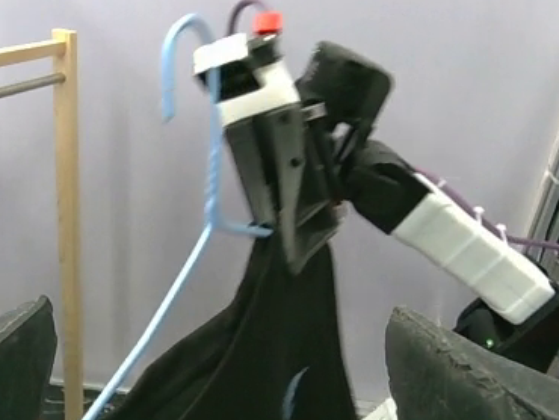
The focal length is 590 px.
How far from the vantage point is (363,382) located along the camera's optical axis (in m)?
1.030

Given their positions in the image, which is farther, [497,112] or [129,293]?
[129,293]

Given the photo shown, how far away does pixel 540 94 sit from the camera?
829mm

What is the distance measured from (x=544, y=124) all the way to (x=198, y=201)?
49.3cm

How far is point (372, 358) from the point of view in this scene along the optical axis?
3.306ft

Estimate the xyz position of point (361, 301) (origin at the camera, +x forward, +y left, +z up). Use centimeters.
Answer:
(96.1, -13.1, -14.8)

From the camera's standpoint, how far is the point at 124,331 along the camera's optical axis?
0.972 meters

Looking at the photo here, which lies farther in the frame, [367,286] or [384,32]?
[367,286]

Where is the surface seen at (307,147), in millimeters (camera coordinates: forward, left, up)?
(429, -19, 44)

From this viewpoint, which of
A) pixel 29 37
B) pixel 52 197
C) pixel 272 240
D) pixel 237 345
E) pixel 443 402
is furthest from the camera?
pixel 52 197

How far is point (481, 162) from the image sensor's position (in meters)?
0.866

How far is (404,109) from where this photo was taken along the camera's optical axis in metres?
0.836

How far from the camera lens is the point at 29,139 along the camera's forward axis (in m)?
0.848

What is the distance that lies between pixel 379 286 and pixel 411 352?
83.8 centimetres

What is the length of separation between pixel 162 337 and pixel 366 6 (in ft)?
1.961

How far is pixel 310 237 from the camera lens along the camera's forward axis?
1.371 ft

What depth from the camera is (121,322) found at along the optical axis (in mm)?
965

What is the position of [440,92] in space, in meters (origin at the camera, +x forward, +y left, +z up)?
(0.827, -0.214, 0.156)

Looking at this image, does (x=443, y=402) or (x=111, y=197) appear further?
(x=111, y=197)

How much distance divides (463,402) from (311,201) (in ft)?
1.062

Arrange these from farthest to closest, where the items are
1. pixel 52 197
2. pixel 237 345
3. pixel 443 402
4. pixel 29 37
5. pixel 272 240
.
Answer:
pixel 52 197 > pixel 29 37 > pixel 272 240 > pixel 237 345 > pixel 443 402

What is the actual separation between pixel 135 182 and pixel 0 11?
0.961ft

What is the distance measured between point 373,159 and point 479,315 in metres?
0.264
